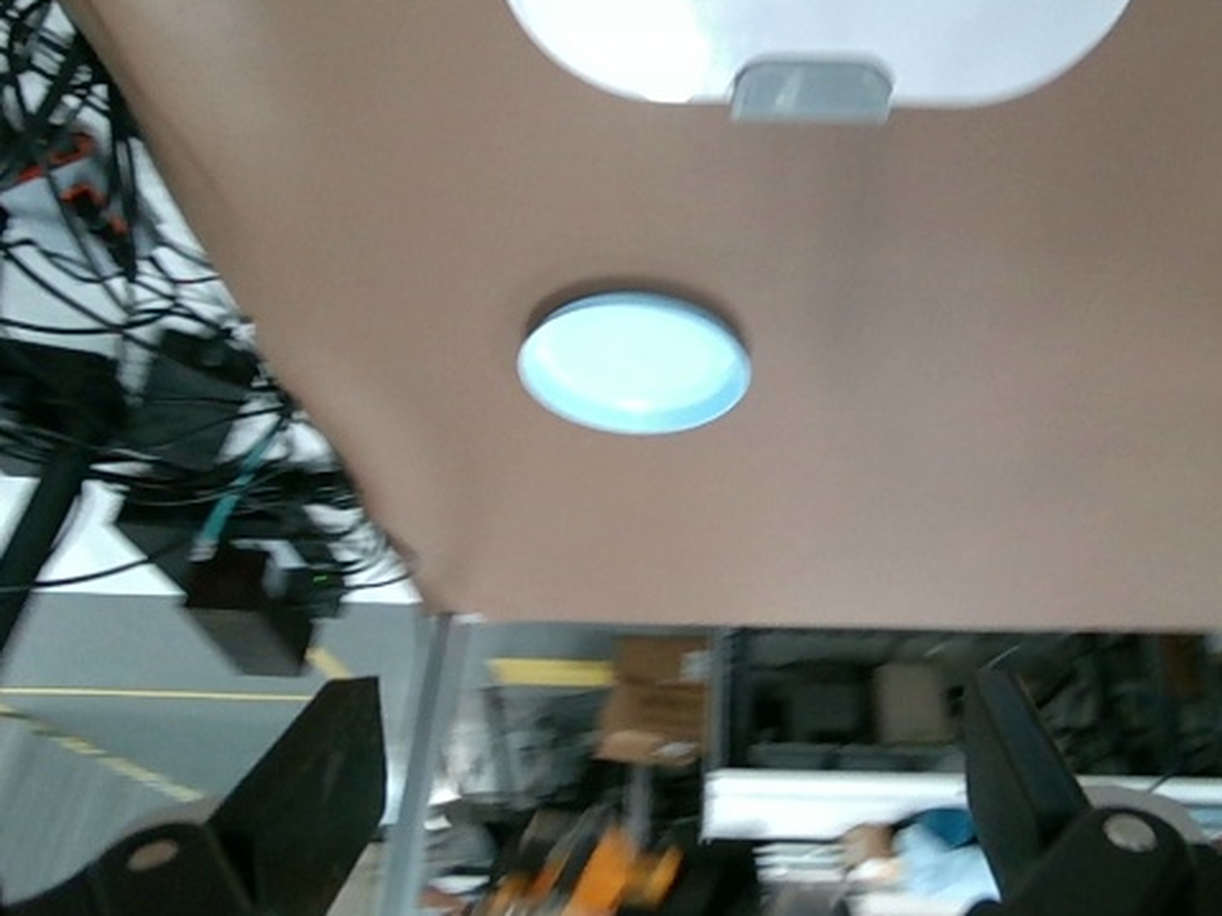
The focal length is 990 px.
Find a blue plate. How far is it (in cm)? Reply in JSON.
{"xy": [633, 361], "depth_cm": 82.3}
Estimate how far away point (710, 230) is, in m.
0.700
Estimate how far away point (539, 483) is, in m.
1.015
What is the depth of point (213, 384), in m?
0.843
